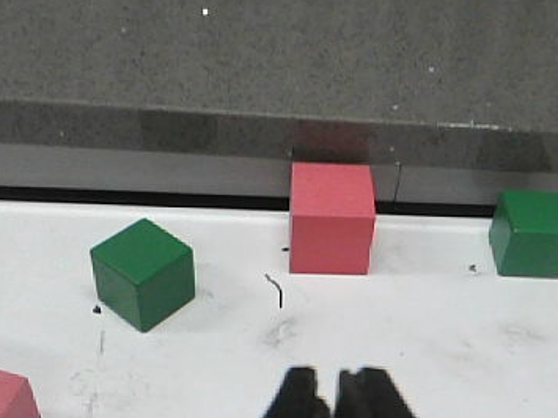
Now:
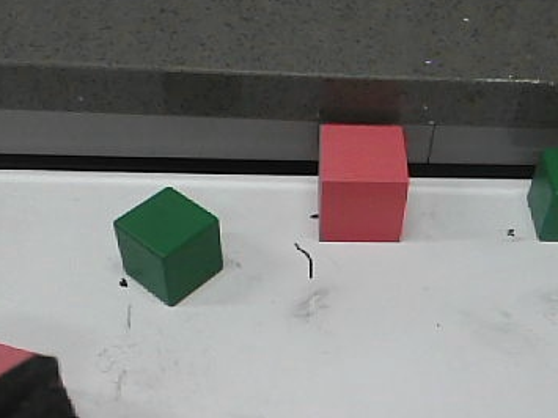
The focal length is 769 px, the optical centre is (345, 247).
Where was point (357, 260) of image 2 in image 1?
[325, 291]
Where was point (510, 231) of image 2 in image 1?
[471, 267]
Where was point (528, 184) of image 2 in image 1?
[490, 223]
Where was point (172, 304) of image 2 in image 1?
[144, 330]
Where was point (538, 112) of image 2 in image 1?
[497, 155]
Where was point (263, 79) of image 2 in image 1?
[238, 118]
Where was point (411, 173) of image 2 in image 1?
[377, 210]
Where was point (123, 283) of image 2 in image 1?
[97, 310]
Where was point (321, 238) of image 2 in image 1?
[291, 270]
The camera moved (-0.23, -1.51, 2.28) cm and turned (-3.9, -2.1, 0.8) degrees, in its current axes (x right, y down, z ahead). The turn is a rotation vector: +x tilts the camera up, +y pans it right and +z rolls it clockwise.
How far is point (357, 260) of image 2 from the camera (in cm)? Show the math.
Match in image 1: (325, 291)
Lens distortion: small
Corrected for the turn = (325, 291) rotated by (3.9, 2.1, -0.8) degrees = (353, 239)
Disparity in y = 239 - 260 = -21 px
Pixels from centre = 239 - 247 = -8 px
Depth = (focal length · move down - pixels from centre · move ahead) / disparity = (769 · (-1.51) - (-8) · 2.28) / (-21) = (-1161.19 - (-18.24)) / (-21) = -1142.95 / (-21) = 54.4 cm
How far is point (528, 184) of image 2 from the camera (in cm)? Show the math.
Match in image 1: (490, 223)
Lens distortion: small
Corrected for the turn = (490, 223) rotated by (3.9, 2.1, -0.8) degrees = (519, 168)
Disparity in y = 168 - 184 = -16 px
Pixels from centre = 168 - 247 = -79 px
Depth = (focal length · move down - pixels from centre · move ahead) / disparity = (769 · (-1.51) - (-79) · 2.28) / (-16) = (-1161.19 - (-180.12)) / (-16) = -981.07 / (-16) = 61.3 cm
